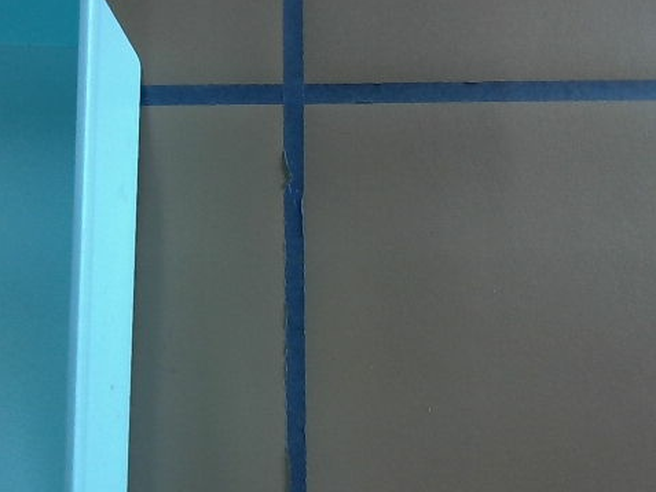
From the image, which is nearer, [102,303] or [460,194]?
[102,303]

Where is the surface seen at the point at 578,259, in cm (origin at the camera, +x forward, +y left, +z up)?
(33.1, -12.8, -0.7)

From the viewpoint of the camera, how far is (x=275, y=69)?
0.32 m

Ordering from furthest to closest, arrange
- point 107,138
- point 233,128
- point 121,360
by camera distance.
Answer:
point 233,128 > point 121,360 > point 107,138

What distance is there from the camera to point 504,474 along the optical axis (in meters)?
0.33

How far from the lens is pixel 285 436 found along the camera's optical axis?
1.073ft

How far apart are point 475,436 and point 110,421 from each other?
0.18 m

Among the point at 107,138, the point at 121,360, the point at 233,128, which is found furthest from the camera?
the point at 233,128

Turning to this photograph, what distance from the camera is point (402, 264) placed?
1.073 feet

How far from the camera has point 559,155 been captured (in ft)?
1.08

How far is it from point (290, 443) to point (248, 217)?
0.12m

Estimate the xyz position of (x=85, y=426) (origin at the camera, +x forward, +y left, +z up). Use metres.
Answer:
(0.236, 0.090, -0.068)

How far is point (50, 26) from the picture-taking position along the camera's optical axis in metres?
0.29

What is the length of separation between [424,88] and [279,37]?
0.08 m

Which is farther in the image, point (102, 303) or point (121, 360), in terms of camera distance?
point (121, 360)

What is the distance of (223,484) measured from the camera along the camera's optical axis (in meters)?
0.33

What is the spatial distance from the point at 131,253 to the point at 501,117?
0.651 feet

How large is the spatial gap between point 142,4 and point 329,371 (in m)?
0.21

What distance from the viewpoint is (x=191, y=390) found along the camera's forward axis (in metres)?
0.33

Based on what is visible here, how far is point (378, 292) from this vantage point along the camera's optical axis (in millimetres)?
327

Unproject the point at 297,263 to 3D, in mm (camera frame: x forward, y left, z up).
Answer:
(325, 16, -9)

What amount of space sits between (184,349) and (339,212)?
106 millimetres
